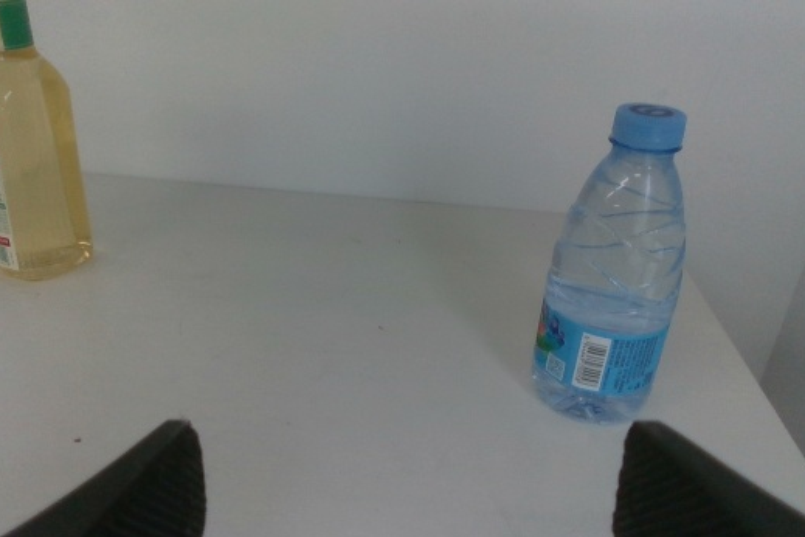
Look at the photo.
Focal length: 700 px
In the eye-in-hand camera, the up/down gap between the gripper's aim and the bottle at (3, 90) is 3.1 centimeters up.
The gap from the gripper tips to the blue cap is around 24.9 centimeters.
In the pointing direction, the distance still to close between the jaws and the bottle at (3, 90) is 32.3 centimeters.
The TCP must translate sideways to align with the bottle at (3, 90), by 22.7 centimeters left.
